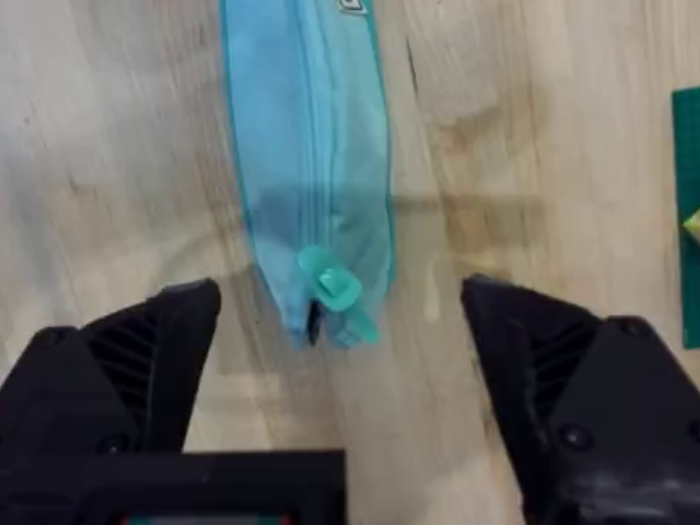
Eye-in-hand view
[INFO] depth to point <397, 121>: 12.3 in
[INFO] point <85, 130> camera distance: 12.1 in
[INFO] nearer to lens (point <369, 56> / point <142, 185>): point <369, 56>
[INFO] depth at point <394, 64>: 12.1 in
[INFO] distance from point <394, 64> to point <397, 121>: 1.3 in
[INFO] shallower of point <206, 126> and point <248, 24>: point <248, 24>
